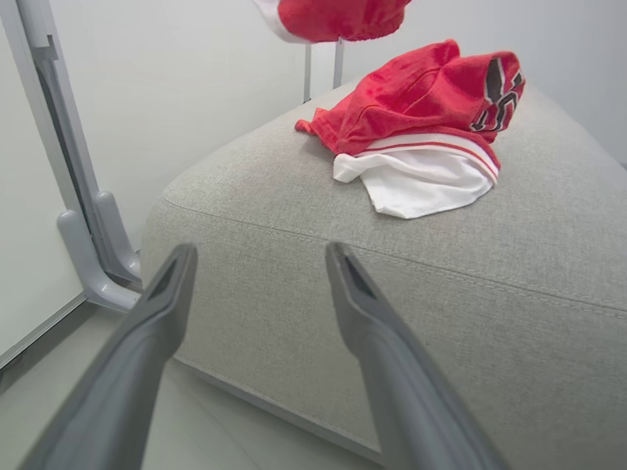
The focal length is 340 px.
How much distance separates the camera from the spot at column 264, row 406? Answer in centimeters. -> 43.0 cm
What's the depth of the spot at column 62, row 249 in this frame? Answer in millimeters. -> 529 mm
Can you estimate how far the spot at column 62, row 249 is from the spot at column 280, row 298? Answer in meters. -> 0.452 m
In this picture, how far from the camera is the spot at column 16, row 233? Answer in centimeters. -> 44.8 cm
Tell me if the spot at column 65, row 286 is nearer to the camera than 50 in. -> yes
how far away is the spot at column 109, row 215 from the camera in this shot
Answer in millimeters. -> 600 mm
